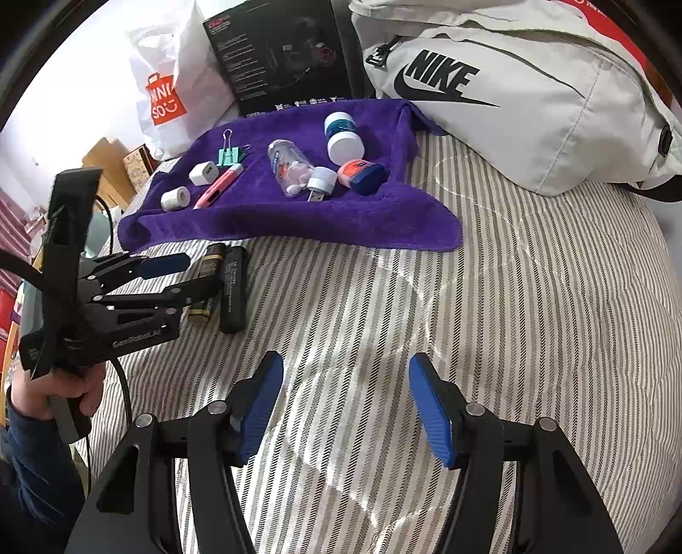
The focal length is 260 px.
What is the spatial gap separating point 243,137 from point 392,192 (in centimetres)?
29.6

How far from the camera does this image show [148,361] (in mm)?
185

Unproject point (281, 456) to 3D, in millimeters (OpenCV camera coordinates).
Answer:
(-40, 102, 134)

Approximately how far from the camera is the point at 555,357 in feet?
0.424

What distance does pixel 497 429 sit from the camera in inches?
2.41

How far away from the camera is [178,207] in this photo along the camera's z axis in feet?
0.889

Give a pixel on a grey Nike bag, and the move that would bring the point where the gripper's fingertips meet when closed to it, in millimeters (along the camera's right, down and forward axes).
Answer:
(511, 93), offset (133, -196, 7)

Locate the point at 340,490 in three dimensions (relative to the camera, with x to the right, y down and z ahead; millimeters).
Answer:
(-4, 116, 119)

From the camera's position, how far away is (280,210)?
0.187 metres

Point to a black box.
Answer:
(277, 55)

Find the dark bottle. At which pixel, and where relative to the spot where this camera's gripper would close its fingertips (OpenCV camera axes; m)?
[212, 264], offset (-0.119, -0.059, 0.080)

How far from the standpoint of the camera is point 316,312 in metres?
0.180

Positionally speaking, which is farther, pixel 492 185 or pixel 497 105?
pixel 492 185

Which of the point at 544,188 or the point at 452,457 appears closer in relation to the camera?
the point at 452,457

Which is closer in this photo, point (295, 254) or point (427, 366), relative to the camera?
point (427, 366)

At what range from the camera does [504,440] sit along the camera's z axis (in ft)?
0.203

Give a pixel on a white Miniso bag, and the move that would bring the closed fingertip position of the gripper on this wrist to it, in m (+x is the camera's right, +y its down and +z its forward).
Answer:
(170, 98), offset (-0.284, -0.345, 0.135)

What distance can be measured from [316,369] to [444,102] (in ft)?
0.881

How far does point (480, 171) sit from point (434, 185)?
57 millimetres

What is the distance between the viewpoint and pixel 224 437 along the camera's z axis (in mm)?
63

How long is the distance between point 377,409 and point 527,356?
101 millimetres
